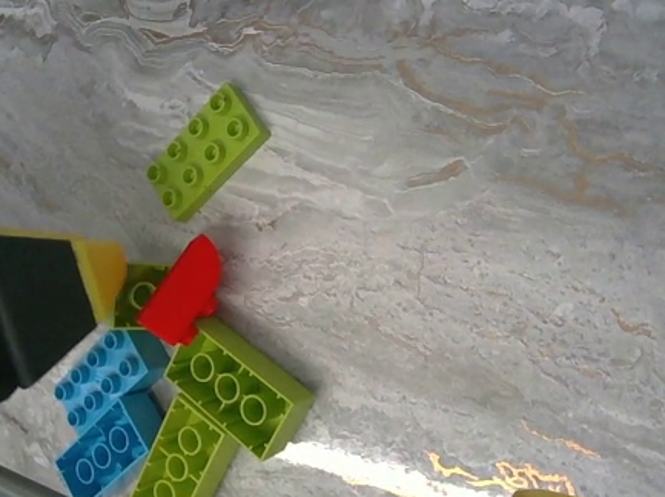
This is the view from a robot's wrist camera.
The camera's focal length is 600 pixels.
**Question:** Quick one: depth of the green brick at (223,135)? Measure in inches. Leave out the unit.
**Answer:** 10.8

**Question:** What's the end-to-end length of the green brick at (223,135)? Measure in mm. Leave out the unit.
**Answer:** 63

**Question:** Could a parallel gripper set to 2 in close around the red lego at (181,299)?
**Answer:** Yes.

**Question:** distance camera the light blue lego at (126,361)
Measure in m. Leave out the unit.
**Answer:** 0.291

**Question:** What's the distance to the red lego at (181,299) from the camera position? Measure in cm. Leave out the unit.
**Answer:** 25.3

